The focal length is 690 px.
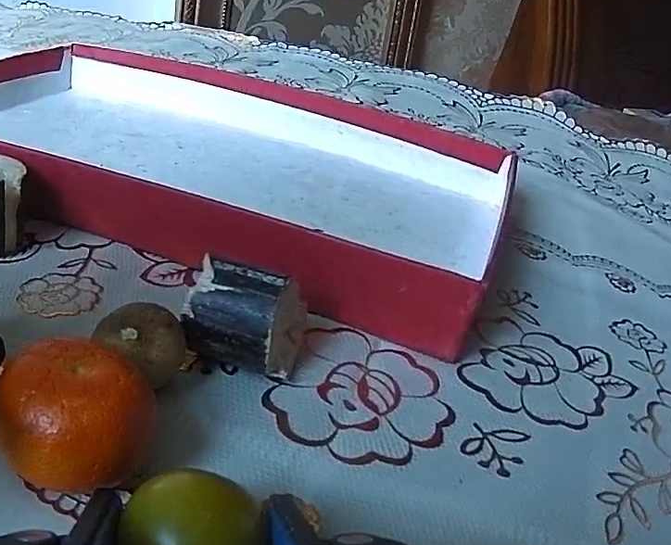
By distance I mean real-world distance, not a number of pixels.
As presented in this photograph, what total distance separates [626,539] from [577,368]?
0.288 feet

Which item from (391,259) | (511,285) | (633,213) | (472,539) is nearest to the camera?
(472,539)

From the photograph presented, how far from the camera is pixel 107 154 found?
0.363 metres

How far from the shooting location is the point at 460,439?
0.216 m

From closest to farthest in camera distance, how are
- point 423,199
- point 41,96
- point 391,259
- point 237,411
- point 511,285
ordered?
point 237,411 < point 391,259 < point 511,285 < point 423,199 < point 41,96

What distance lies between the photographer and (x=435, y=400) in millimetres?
230

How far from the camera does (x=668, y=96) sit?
139.2cm

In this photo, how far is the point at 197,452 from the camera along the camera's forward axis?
0.612ft

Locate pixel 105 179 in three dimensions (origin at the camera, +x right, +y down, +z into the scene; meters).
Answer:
(-0.089, -0.038, 0.258)

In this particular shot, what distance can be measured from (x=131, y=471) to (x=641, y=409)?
19.4cm

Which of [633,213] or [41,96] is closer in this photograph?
[41,96]

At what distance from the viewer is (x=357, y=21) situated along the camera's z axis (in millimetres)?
1077

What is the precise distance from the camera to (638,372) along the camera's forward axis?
10.87 inches

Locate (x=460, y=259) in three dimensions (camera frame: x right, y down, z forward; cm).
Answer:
(6.0, -0.7, 32.7)

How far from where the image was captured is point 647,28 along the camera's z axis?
1298 millimetres

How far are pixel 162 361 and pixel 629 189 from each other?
1.524ft

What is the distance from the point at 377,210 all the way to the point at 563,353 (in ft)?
0.412

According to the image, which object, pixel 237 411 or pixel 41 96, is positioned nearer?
pixel 237 411

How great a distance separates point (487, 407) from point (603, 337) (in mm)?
93

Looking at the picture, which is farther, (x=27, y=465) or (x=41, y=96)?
(x=41, y=96)

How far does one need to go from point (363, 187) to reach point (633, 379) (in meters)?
0.178

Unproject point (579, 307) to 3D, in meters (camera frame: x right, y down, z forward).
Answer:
(0.117, 0.014, 0.316)

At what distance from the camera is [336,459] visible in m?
0.196
